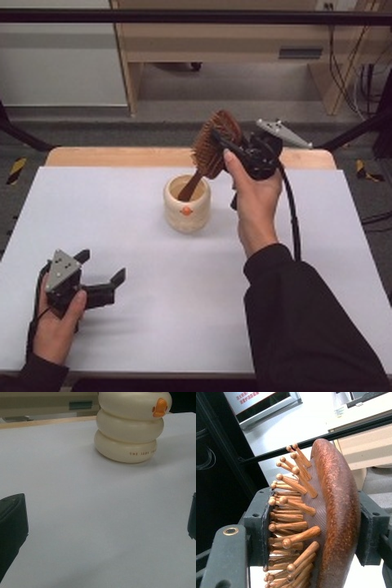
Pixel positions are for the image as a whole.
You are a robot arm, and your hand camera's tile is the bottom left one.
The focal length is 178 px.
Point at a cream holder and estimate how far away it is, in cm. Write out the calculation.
Pixel: (129, 429)
Edges: (98, 428), (162, 428)
Size in pixels = 162 - 98 = 64 px
True size ≈ 9.2 cm
Distance = focal length * true size / size in pixels = 178 * 9.2 / 64 = 25.6 cm
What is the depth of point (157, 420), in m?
0.242
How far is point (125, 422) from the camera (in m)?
0.239
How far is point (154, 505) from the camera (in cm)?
20.4
